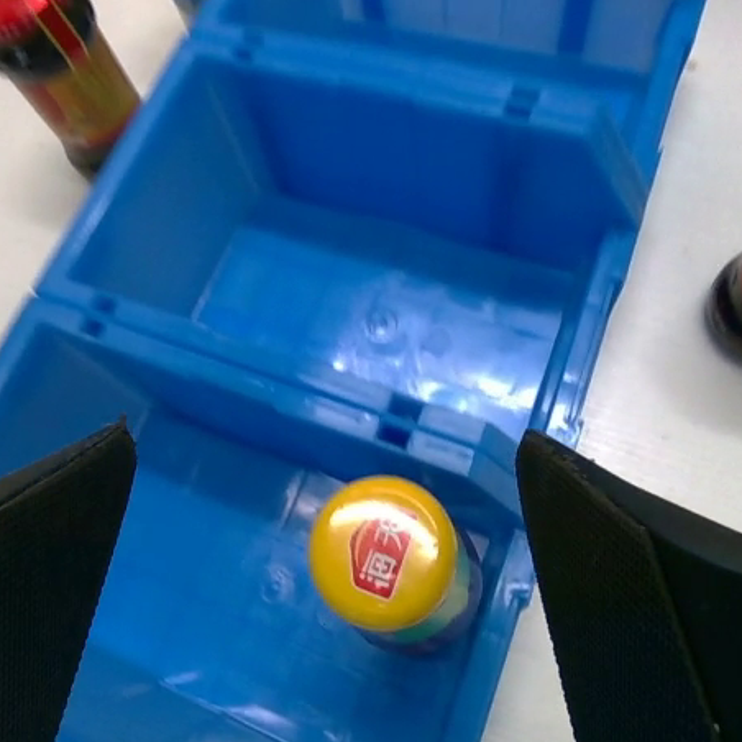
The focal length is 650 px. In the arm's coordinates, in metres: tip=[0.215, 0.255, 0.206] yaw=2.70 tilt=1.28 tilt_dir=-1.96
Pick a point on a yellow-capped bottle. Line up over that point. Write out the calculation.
Yellow-capped bottle: pixel (394, 568)
Spot straight below the gripper: (399, 548)
Gap right in the image ≈ 0.016 m
Gap up in the image ≈ -0.028 m
Image right, in the arm's axes = (cos(yaw), sin(yaw)) = (cos(2.70), sin(2.70)) = (-0.904, 0.427)
Image up, in the arm's axes = (-sin(yaw), cos(yaw)) = (-0.427, -0.904)
Move = gap right * image right + gap up * image up = 0.016 * (-0.904, 0.427) + (-0.028) * (-0.427, -0.904) = (-0.003, 0.032) m
Goal = tip + move = (0.215, 0.255) + (-0.003, 0.032) = (0.212, 0.287) m
Length of the move = sqrt((-0.003)^2 + 0.032^2) = 0.032 m
Lined up before moving (within 0.02 m)? 0.032 >= 0.02, so no
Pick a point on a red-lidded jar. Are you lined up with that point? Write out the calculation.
Red-lidded jar: pixel (27, 18)
Spot straight below the gripper: (399, 548)
Gap right in the image ≈ -0.165 m
Gap up in the image ≈ 0.236 m
Image right, in the arm's axes = (cos(yaw), sin(yaw)) = (cos(2.70), sin(2.70)) = (-0.904, 0.427)
Image up, in the arm's axes = (-sin(yaw), cos(yaw)) = (-0.427, -0.904)
Move = gap right * image right + gap up * image up = -0.165 * (-0.904, 0.427) + 0.236 * (-0.427, -0.904) = (0.048, -0.284) m
Goal = tip + move = (0.215, 0.255) + (0.048, -0.284) = (0.263, -0.029) m
Length of the move = sqrt(0.048^2 + (-0.284)^2) = 0.288 m
Lined up (within 0.02 m)? 0.288 >= 0.02, so no
